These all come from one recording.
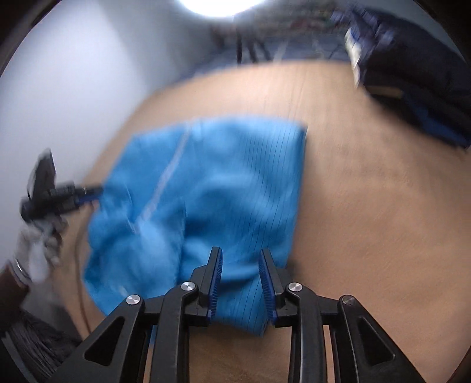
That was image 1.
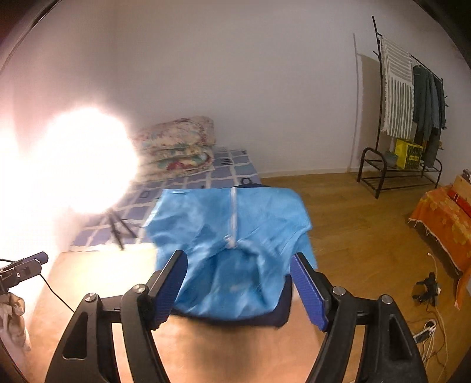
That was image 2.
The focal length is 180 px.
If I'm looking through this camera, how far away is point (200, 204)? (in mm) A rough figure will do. 404 millimetres
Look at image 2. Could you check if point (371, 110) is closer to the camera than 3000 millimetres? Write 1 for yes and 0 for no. 1
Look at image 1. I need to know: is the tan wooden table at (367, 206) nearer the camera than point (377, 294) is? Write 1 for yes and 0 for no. 0
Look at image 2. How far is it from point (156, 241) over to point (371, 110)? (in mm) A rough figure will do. 2278 millimetres
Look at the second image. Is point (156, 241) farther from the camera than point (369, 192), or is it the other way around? point (369, 192)
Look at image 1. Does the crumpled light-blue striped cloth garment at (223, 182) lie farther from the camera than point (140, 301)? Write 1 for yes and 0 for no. 1
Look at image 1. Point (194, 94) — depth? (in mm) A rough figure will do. 403 millimetres
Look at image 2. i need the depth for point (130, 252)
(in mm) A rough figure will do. 484 millimetres
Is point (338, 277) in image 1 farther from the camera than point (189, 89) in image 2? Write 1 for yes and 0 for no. 0
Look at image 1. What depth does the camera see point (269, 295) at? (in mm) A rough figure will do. 76 millimetres
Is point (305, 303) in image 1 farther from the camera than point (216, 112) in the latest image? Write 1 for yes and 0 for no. 0
